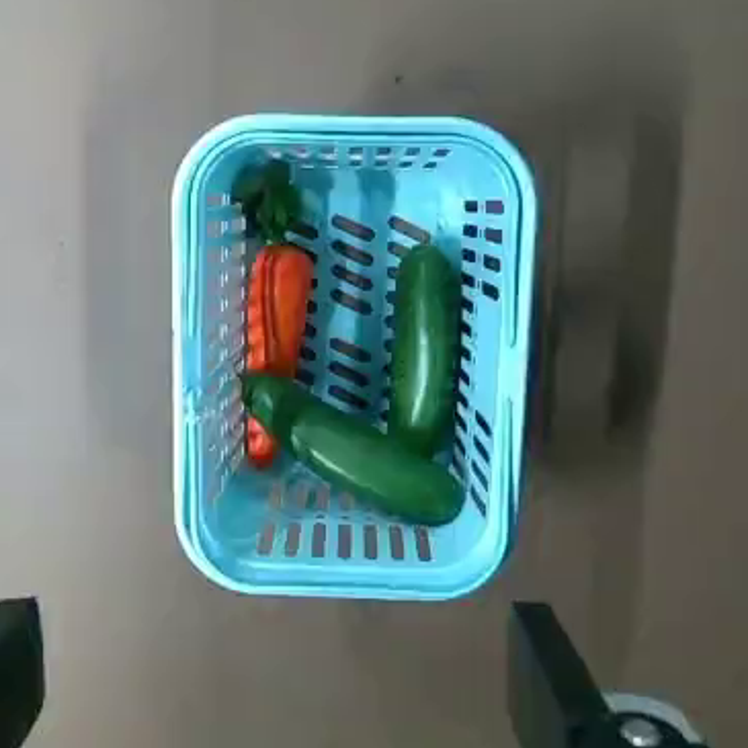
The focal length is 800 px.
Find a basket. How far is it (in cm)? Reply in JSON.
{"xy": [203, 515], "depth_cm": 47.4}
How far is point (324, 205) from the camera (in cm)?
57.8
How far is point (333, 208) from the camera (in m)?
0.578
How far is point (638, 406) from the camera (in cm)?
59.5
